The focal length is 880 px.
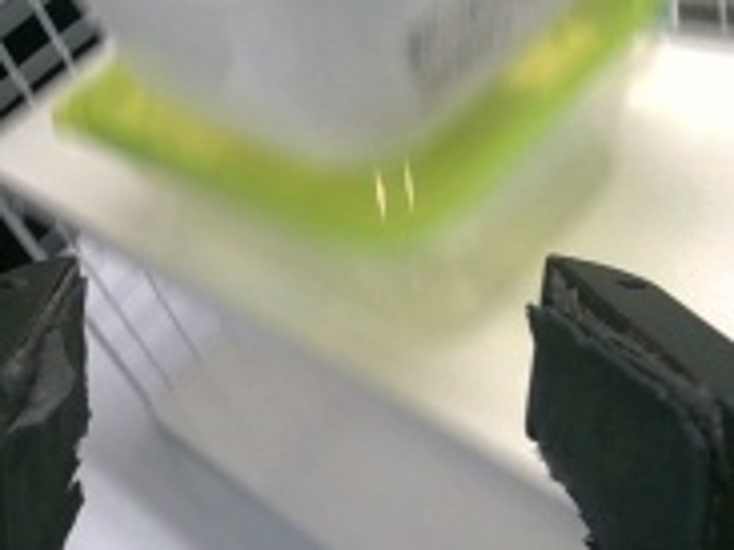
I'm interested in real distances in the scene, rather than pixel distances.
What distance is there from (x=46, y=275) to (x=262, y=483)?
36.3 centimetres

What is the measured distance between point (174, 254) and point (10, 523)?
21.0 cm

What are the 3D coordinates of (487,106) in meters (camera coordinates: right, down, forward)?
(0.026, -0.038, 0.204)

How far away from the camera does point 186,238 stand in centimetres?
28.0

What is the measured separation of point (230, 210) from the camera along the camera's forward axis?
212 mm

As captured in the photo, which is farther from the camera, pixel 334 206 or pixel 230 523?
pixel 230 523

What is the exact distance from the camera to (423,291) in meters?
0.223

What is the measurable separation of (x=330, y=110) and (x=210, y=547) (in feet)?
1.038

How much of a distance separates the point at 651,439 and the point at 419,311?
0.143 m

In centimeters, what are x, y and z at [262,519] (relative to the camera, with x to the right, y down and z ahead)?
(-5.4, 12.5, 44.1)

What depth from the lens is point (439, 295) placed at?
220mm

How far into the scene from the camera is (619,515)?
9.0 centimetres

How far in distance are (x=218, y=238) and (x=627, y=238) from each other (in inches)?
4.74

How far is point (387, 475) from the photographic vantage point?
0.423m

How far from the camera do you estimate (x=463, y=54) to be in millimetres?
192

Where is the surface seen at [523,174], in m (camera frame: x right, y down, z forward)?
(0.033, -0.022, 0.199)

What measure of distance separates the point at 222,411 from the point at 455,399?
292 mm

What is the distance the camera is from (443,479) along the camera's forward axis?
411 millimetres

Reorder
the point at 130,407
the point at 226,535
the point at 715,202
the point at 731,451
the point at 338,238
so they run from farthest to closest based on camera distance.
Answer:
the point at 130,407, the point at 226,535, the point at 715,202, the point at 338,238, the point at 731,451

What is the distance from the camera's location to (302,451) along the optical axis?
1.463 feet

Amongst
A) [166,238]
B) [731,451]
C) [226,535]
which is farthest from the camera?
[226,535]

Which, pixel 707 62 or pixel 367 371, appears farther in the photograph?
pixel 707 62

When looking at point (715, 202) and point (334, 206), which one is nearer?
point (334, 206)
